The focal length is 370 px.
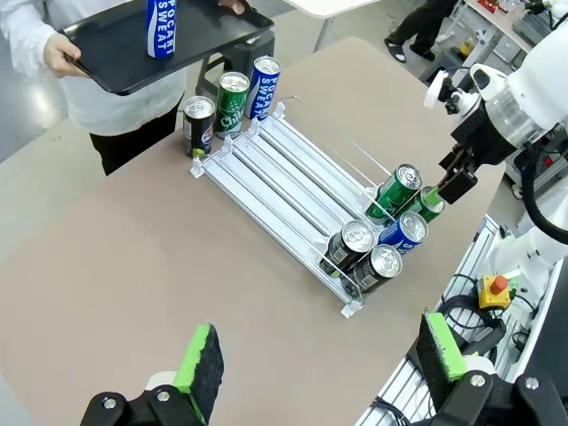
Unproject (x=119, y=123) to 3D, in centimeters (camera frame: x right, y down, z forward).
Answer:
(-40.6, -22.2, 83.1)

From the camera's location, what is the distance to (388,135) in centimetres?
82.3

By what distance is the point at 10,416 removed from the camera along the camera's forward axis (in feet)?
3.09

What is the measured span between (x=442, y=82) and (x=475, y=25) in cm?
270.3

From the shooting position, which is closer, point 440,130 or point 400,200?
point 400,200

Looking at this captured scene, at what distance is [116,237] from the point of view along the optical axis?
0.56m

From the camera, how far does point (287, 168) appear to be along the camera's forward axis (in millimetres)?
696

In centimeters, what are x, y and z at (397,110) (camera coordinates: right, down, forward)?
(28.6, -26.1, 87.7)

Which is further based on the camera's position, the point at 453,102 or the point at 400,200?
the point at 400,200

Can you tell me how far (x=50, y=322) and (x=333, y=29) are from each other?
2.55 meters

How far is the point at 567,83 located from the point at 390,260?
0.34m

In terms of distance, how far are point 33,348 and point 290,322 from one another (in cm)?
41.6

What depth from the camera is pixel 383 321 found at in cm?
60.5

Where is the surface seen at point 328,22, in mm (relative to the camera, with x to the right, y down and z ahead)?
(172, -751, 1308)

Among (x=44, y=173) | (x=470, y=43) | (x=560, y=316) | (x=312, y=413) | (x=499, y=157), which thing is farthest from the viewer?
(x=470, y=43)

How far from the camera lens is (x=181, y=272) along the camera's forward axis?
563 millimetres

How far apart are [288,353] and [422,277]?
30.4 centimetres

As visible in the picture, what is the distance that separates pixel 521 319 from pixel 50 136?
6.838 ft

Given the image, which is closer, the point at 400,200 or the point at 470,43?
the point at 400,200

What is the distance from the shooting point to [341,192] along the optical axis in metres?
0.70

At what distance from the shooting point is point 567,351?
28.72 inches

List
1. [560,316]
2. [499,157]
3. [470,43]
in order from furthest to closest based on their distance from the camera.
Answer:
[470,43]
[560,316]
[499,157]

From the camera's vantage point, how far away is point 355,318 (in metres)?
0.59
